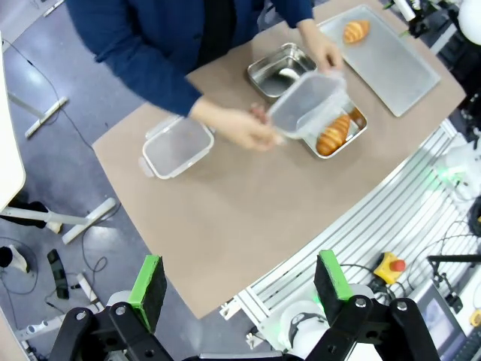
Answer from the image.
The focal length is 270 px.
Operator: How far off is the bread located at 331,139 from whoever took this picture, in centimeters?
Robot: 67.4 cm
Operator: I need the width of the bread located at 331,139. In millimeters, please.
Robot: 62 mm
